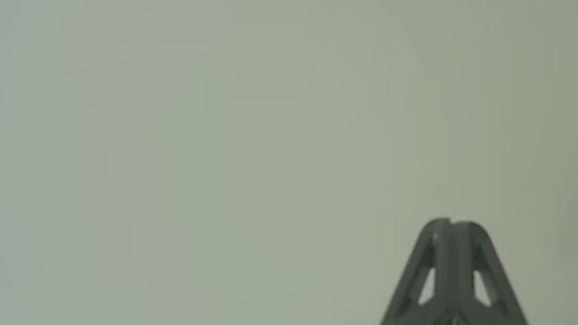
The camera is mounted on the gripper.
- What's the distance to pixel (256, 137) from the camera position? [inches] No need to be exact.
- About 26 inches
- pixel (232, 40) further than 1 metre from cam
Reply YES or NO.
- NO
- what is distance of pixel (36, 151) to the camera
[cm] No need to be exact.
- About 71 centimetres
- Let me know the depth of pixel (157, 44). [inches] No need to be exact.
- About 25 inches
